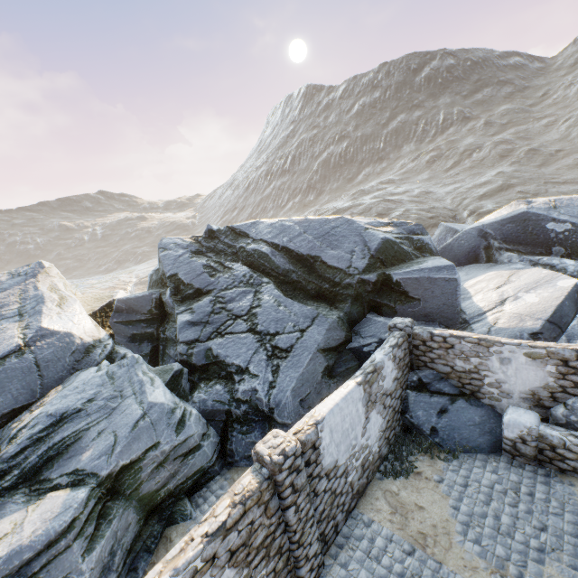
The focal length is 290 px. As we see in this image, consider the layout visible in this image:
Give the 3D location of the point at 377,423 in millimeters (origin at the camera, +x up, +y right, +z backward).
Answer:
(-3698, 2453, -7969)

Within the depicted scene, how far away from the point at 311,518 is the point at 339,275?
830 cm

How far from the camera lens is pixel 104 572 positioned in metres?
6.01

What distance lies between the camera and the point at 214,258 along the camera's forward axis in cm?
1432

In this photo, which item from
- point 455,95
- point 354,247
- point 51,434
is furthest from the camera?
point 455,95

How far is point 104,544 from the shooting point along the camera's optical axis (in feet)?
20.1

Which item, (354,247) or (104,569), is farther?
(354,247)

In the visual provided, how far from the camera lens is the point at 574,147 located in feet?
129

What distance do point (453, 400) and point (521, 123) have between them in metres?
66.9

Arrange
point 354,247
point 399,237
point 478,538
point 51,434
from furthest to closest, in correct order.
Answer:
point 399,237 > point 354,247 > point 51,434 > point 478,538

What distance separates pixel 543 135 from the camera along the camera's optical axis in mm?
46000

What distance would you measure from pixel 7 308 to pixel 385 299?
15.5 metres

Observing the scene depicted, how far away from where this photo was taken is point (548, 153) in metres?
39.8

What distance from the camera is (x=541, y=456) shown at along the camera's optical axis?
7.33 meters

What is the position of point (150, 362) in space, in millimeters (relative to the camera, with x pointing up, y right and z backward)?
(-3814, -7184, -14977)

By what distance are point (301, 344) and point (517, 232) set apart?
12.8 metres

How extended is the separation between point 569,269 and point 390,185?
145ft

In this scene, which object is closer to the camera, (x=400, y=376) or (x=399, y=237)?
(x=400, y=376)

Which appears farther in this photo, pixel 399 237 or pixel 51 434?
pixel 399 237

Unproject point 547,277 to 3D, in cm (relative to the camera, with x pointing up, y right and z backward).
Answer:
(43, 986, -1101)

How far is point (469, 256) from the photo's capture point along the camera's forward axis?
52.1 ft

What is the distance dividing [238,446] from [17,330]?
9.27m

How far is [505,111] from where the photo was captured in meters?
57.2
